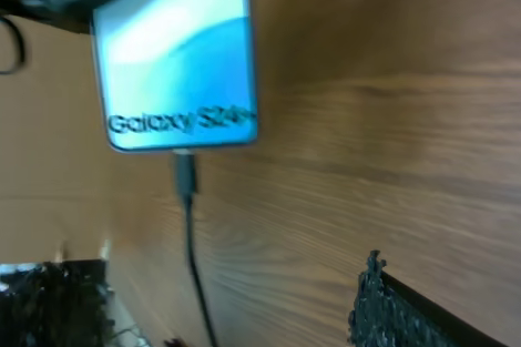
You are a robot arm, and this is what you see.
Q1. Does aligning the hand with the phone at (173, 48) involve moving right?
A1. no

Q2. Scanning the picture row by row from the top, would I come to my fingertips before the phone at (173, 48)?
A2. no

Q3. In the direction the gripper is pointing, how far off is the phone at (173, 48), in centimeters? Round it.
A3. 10

